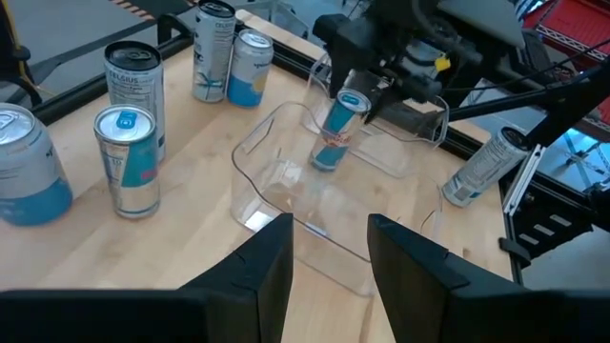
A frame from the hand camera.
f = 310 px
### If the picture loses rows of pixels from its bottom, does the blue aluminium can @ (350, 109) outlast the soda can @ (34, 187)?
yes

### After the wrist spins the camera 360 degrees about its viewing axis, where does the soda can @ (34, 187) appear, left or right?
left

### If this photo were flipped top to bottom, would the soda can @ (34, 187) appear to the right or left of the black-topped can @ (132, 65)?
left

### If this image were spun half a turn, would the gripper appear right of the blue aluminium can @ (350, 109)?
yes

### After the blue aluminium can @ (350, 109) and the black-topped can @ (132, 65) trade places, the black-topped can @ (132, 65) ends up on which side of where it started in the image, left or right?
right

